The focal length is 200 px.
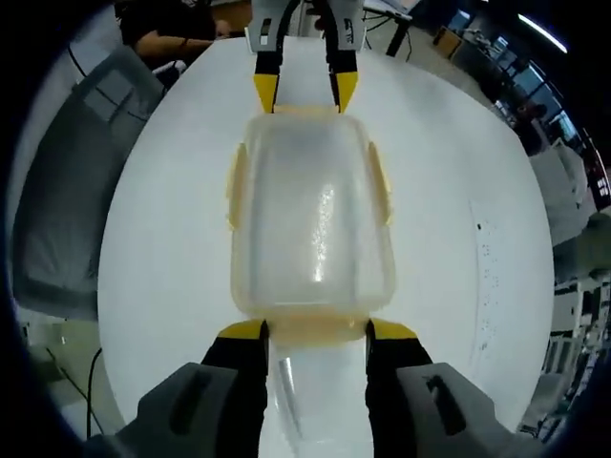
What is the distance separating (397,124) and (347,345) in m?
0.334

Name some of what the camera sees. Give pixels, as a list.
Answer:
- grey chair (67,191)
- seated person (162,24)
- container (310,229)
- yellow side latches (234,186)

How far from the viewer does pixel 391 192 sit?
244 mm

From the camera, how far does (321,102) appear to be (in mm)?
270

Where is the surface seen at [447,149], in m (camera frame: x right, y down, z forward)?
(0.247, -0.155, 0.292)

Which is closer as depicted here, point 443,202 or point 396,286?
point 396,286

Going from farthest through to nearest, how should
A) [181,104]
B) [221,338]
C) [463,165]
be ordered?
[463,165] → [181,104] → [221,338]

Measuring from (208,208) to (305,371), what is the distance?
208mm

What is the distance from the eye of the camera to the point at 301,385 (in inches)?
6.79

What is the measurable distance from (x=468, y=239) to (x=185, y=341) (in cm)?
40.4

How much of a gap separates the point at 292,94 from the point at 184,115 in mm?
178

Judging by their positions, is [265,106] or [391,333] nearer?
[391,333]

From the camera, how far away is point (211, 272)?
0.622 ft

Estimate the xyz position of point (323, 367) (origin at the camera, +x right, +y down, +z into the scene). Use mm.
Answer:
(10, 144, 181)

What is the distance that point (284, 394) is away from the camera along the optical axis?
166 mm

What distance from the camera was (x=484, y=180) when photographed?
0.970 feet

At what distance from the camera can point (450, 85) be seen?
407 millimetres

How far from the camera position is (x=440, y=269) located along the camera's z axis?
0.747ft
